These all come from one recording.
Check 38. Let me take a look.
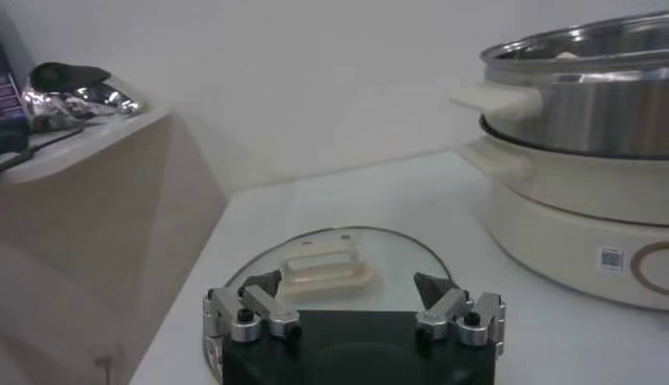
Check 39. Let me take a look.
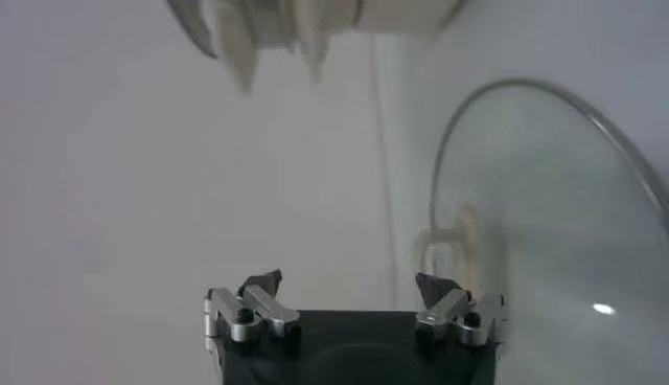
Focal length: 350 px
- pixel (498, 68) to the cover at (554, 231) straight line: 12 cm
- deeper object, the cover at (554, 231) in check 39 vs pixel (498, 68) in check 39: pixel (498, 68) in check 39
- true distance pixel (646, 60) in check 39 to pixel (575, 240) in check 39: 9 cm
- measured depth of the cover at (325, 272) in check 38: 38 cm
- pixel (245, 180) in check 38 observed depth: 74 cm
